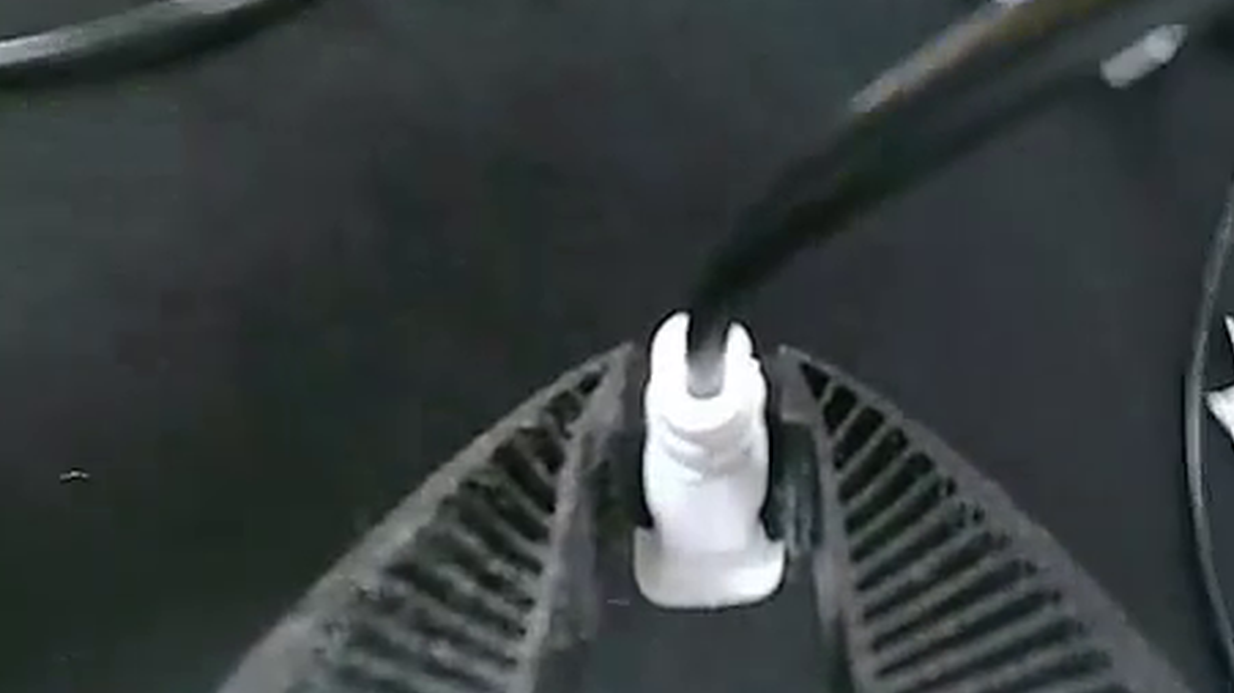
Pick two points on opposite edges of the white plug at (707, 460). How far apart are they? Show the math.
Physical size ≈ 1.2 cm
Opposite edges: (644, 460), (767, 460)
Size in pixels = 767 - 644 = 123 px
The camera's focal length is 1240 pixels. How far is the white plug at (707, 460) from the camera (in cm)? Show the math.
Distance = focal length * physical size / size in pixels = 1240 * 1.2 / 123 = 12.1 cm
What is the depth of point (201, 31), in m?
0.23
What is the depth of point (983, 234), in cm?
25.4
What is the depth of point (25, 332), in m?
0.21
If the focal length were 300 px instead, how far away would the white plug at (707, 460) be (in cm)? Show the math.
Distance = focal length * physical size / size in pixels = 300 * 1.2 / 123 = 2.9 cm
